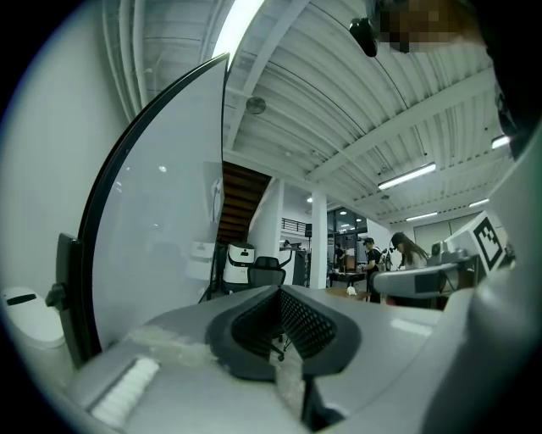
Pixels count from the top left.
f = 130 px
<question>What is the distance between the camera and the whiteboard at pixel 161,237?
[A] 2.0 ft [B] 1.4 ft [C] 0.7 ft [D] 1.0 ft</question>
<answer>[D]</answer>
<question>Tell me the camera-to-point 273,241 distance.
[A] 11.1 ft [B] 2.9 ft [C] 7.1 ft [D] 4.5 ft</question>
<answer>[C]</answer>
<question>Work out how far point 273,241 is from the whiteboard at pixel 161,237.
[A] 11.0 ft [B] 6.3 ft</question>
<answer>[B]</answer>
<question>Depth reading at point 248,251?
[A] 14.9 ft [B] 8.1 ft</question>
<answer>[B]</answer>
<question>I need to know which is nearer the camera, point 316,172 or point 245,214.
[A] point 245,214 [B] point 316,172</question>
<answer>[B]</answer>
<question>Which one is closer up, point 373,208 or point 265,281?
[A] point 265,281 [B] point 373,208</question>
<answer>[A]</answer>
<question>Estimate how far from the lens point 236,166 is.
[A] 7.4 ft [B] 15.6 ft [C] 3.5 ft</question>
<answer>[A]</answer>
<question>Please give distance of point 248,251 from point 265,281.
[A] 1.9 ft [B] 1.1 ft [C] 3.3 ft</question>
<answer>[C]</answer>
